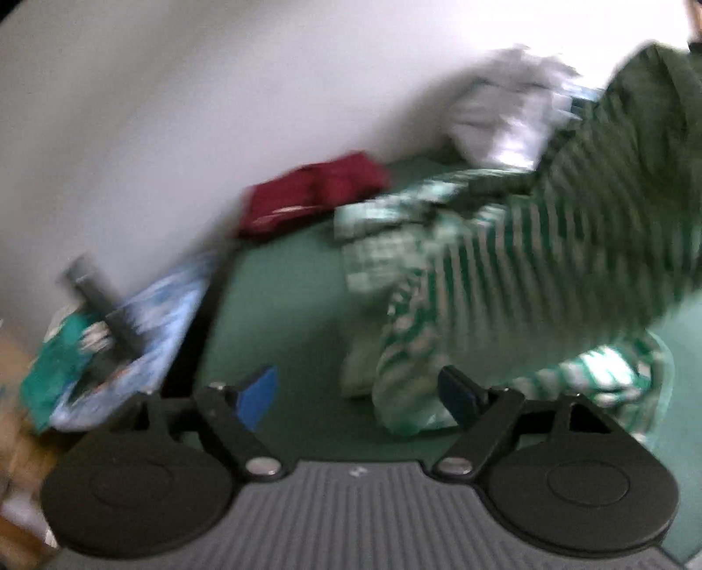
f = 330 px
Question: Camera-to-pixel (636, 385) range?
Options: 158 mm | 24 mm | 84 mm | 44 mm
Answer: 158 mm

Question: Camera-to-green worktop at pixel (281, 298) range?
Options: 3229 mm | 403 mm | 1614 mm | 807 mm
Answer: 403 mm

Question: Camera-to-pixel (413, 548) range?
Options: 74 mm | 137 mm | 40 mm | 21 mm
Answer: 40 mm

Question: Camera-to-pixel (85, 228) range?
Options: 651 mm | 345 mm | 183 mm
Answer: 651 mm

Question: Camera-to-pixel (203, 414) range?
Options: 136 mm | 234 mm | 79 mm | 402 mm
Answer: 79 mm

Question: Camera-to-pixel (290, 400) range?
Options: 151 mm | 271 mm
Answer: 271 mm

